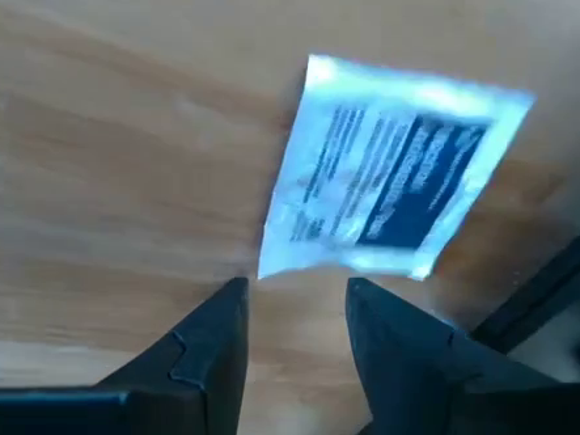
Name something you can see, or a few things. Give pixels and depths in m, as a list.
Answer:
- square white packet [393, 168]: 0.108 m

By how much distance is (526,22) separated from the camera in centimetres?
9.0

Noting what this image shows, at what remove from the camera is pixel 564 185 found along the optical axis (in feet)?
0.426

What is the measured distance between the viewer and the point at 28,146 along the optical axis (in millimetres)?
78

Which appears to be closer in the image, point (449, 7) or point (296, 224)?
point (449, 7)

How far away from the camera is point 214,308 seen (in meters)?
0.084

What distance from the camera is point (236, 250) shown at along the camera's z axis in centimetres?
11.1

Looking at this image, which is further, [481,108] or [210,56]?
[481,108]

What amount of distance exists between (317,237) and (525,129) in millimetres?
60

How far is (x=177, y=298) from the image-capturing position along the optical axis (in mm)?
118

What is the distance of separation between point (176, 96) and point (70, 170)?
0.090 ft

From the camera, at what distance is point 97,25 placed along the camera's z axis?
0.225 feet

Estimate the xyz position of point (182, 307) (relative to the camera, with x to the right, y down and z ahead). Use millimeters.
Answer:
(-32, 26, 123)

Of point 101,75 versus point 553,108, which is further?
point 553,108

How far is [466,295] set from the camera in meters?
0.155

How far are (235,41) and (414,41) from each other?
3.6cm

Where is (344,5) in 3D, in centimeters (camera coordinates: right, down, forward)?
(1.0, -3.9, 7.8)

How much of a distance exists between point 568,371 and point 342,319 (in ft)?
0.222
